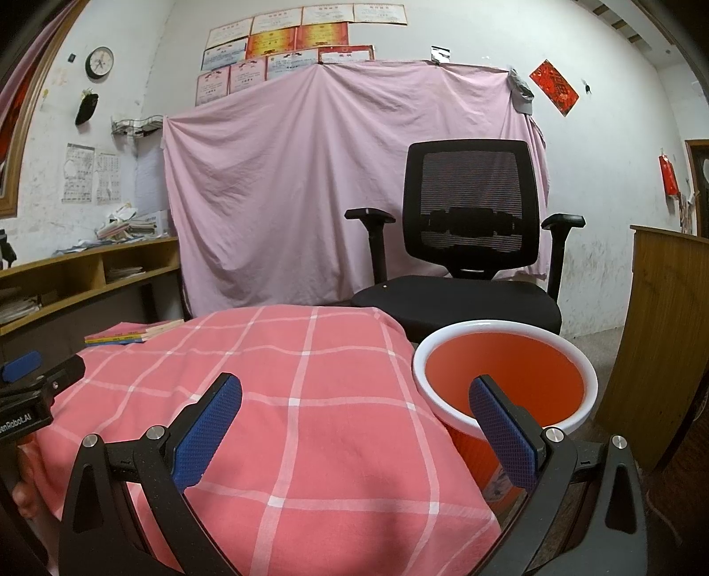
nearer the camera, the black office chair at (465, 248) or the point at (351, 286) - The black office chair at (465, 248).
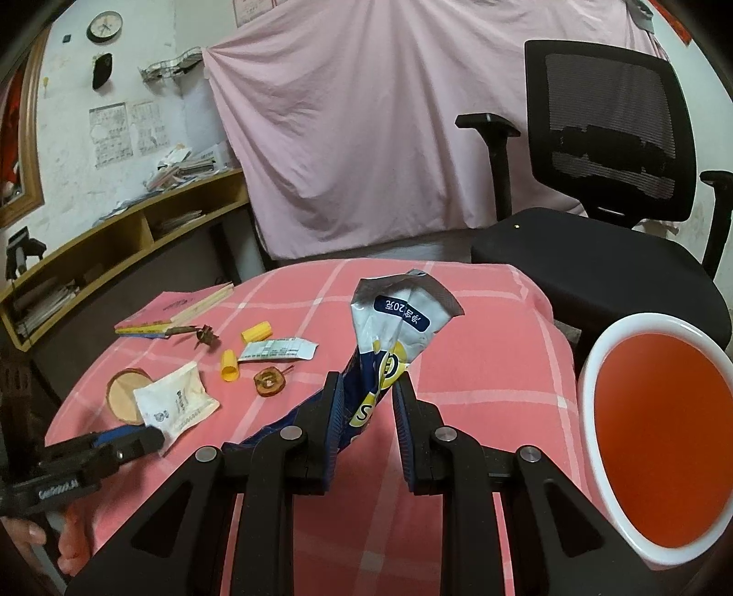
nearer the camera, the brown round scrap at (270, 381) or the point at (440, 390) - The point at (440, 390).
